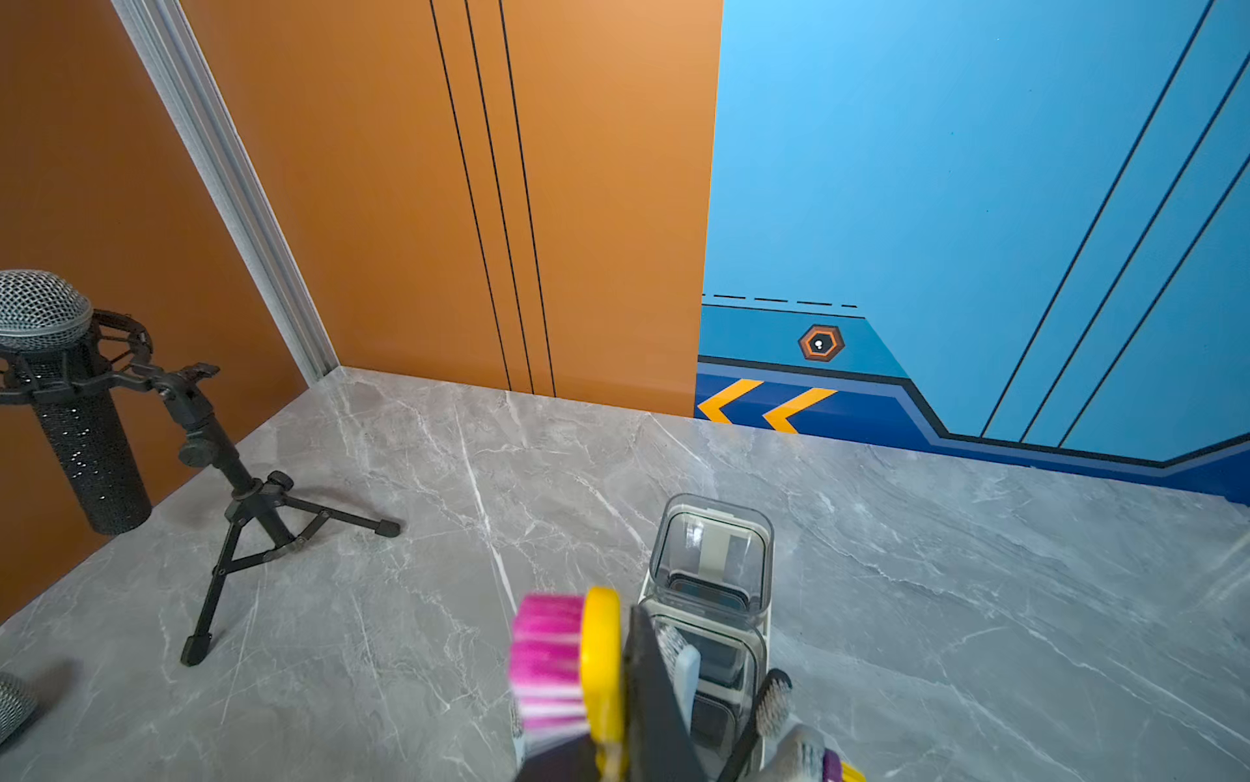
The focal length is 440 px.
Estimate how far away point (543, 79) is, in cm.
42.7
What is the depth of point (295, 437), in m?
0.576
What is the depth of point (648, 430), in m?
0.555
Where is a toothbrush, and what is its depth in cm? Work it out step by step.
Position in the image: (566, 682)
Edge pixels: (511, 687), (623, 683)
Size in pixels = √((623 - 511)² + (687 - 683)²) = 112 px
True size ≈ 1.7 cm
Distance from the camera = focal length · true size / size in pixels = 440 · 1.7 / 112 = 6.7 cm
